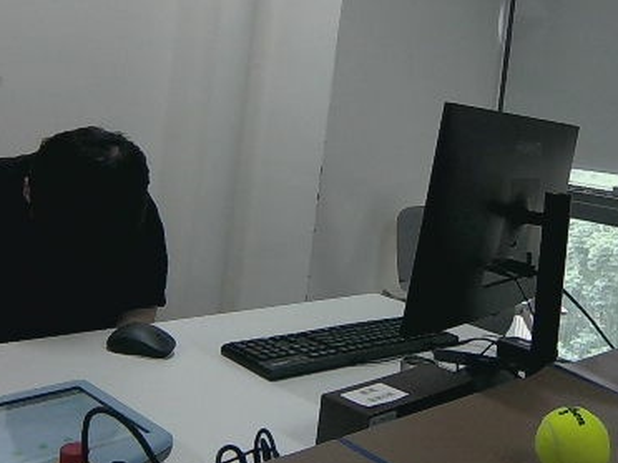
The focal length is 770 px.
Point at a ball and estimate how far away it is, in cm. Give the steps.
Position in the image: (572, 445)
Opposite edges: (535, 444), (608, 444)
Size in pixels = 608 - 535 = 73 px
Actual size ~ 6.7 cm
Distance = focal length * actual size / size in pixels = 770 * 6.7 / 73 = 70.7 cm
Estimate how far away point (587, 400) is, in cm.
94.5
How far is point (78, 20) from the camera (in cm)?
240.5
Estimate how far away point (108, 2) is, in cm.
247.5
